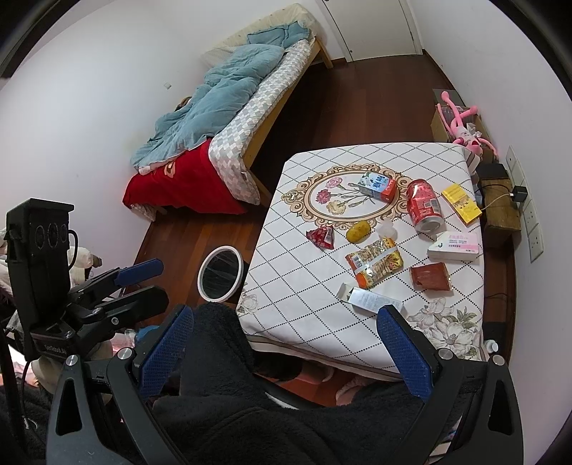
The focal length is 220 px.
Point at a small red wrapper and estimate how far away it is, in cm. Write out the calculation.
Position in the image: (322, 237)
Edge pixels: (307, 238), (334, 237)
Size in the image = √((334 − 307)² + (238 − 237)²) = 27 px
Real size ≈ 6.4 cm
Depth = focal length × real size / size in the image = 220 × 6.4 / 27 = 52.1 cm
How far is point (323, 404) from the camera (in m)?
0.664
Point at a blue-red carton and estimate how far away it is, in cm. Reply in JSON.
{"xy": [377, 185], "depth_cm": 45.9}
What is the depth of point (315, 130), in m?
1.394
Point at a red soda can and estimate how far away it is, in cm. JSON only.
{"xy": [424, 206], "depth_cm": 36.1}
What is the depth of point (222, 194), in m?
1.104
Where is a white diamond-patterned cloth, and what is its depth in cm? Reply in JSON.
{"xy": [297, 272], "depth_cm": 49.9}
